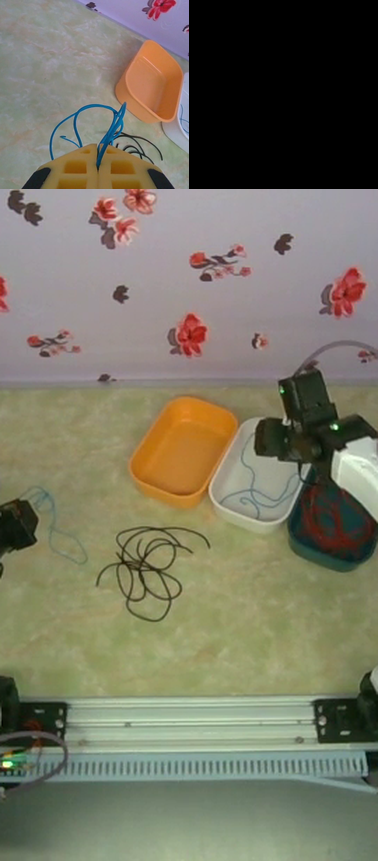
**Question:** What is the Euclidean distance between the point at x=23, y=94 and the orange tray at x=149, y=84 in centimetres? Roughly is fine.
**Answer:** 36 centimeters

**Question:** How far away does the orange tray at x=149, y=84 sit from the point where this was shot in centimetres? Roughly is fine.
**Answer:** 48 centimeters

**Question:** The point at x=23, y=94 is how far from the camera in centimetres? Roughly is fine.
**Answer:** 30 centimeters

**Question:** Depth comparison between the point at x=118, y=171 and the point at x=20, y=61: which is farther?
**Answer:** the point at x=20, y=61

